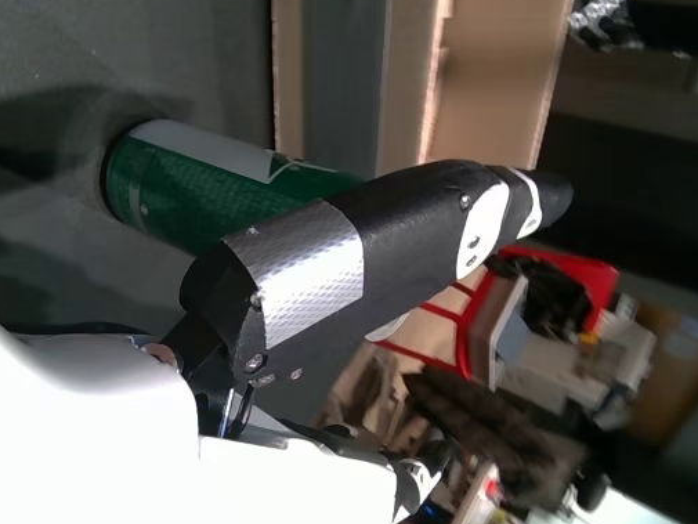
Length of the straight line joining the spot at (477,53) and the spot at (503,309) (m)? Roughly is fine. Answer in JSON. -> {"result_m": 1.5}
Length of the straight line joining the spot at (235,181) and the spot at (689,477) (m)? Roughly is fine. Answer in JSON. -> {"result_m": 5.6}
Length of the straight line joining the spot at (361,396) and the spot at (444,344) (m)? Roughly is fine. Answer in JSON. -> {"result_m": 0.7}
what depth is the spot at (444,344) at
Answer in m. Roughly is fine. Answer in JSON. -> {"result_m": 3.0}
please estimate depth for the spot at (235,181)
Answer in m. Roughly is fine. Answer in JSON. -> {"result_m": 0.2}
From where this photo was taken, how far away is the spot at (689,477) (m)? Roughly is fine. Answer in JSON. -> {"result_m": 4.6}
